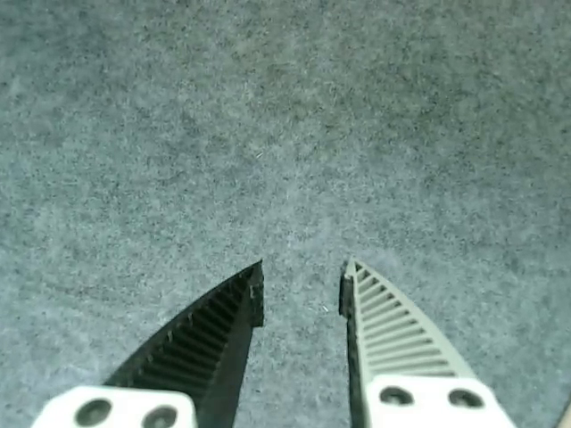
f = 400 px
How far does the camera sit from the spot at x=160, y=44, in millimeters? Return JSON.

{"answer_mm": 183}

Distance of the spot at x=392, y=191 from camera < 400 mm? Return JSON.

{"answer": true}

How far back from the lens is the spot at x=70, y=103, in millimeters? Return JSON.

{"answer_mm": 178}

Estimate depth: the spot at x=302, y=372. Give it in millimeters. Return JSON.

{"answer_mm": 168}

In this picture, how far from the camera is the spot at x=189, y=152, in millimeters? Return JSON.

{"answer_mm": 178}

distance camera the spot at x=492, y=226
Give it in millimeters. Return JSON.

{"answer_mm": 178}

